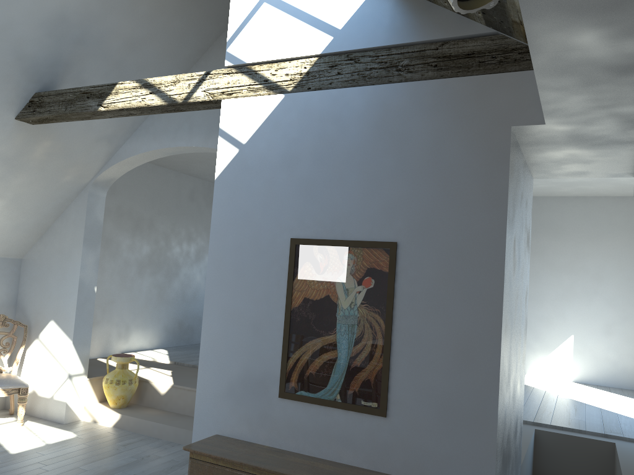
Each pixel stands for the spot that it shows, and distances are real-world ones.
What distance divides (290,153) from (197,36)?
8.37 feet

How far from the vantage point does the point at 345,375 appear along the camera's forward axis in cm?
340

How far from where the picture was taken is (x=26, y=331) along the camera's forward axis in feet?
21.2

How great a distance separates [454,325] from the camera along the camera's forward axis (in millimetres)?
3148

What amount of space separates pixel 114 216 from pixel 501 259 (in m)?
6.38

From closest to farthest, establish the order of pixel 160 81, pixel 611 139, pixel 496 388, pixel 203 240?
pixel 496 388
pixel 611 139
pixel 160 81
pixel 203 240

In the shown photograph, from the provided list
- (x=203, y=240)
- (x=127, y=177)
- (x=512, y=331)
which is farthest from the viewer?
(x=203, y=240)

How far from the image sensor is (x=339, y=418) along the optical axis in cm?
339

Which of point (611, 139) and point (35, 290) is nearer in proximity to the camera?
point (611, 139)

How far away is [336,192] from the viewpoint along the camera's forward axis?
3554 mm

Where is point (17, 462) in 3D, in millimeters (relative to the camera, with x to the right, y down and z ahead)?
(-2673, 2011, 4892)

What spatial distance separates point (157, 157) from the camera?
245 inches

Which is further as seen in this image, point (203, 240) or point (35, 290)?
point (203, 240)

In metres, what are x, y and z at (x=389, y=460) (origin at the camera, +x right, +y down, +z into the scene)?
(0.42, 1.31, 3.23)

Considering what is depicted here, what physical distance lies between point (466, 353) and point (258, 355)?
1376 mm

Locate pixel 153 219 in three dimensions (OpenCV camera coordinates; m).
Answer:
(-2.60, -0.29, 8.76)

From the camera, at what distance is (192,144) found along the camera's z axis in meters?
5.75

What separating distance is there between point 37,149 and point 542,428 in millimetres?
5838

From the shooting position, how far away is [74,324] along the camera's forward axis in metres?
6.24

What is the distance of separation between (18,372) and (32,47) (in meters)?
3.92

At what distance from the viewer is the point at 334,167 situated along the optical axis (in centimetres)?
358

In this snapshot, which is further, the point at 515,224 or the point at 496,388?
the point at 515,224

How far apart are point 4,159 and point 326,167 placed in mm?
3611
